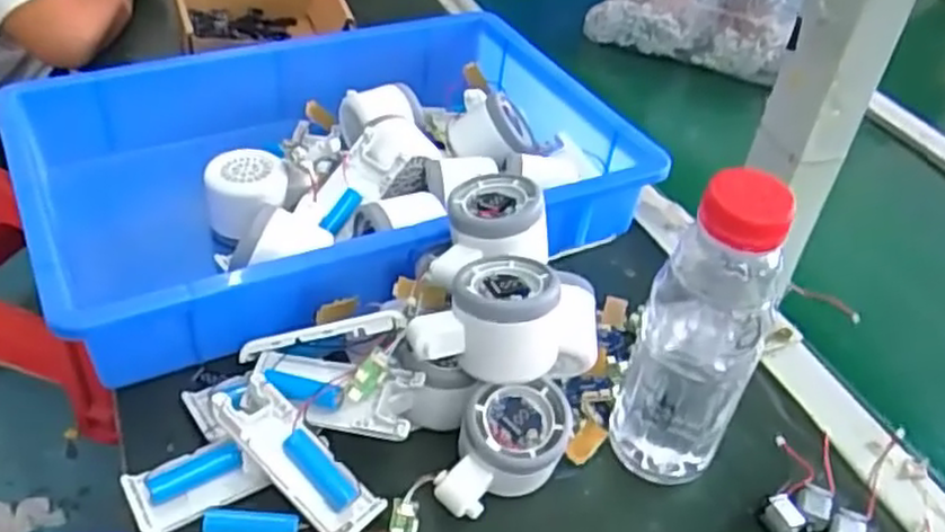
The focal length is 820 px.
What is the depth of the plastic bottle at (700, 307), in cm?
44.6
